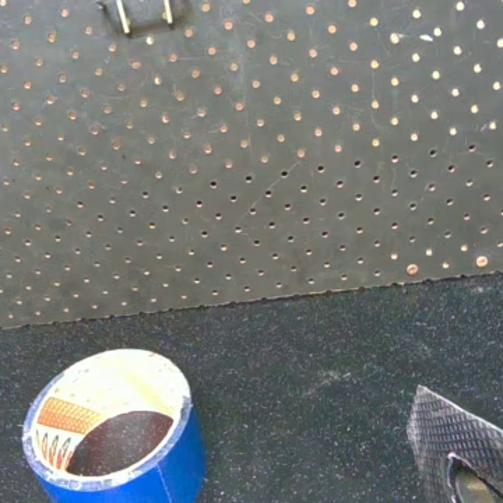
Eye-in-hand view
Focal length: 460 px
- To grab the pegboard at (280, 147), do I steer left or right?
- right
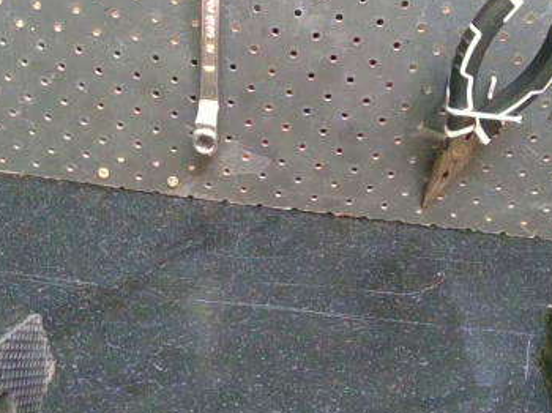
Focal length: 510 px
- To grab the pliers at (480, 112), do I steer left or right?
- right
